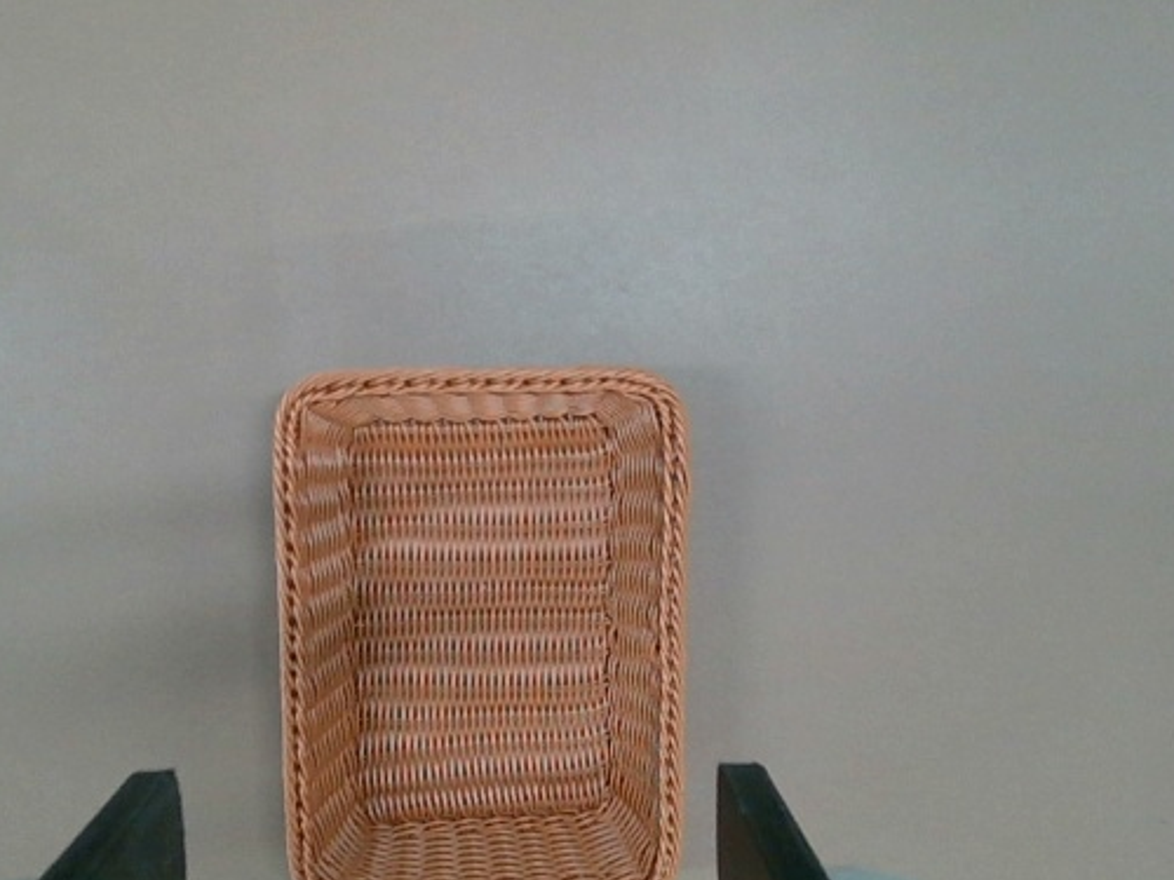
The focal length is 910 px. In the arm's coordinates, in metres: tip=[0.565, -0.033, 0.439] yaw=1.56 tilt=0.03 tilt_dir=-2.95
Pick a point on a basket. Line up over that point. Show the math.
Basket: pixel (482, 524)
Going straight down, the gripper lands at: (491, 487)
Offset right in the picture ≈ -0.007 m
Offset up in the picture ≈ -0.024 m
Picture right, in the arm's axes = (cos(yaw), sin(yaw)) = (cos(1.56), sin(1.56)) = (0.011, 1.000)
Picture up, in the arm's axes = (-sin(yaw), cos(yaw)) = (-1.000, 0.011)
Move = offset right × picture right + offset up × picture up = -0.007 × (0.011, 1.000) + (-0.024) × (-1.000, 0.011) = (0.024, -0.007) m
Goal = tip + move = (0.565, -0.033) + (0.024, -0.007) = (0.589, -0.040) m
Length of the move = √(0.024² + (-0.007)²) = 0.025 m
Already lined up (within 0.02 m)? 0.025 ≥ 0.02, so no
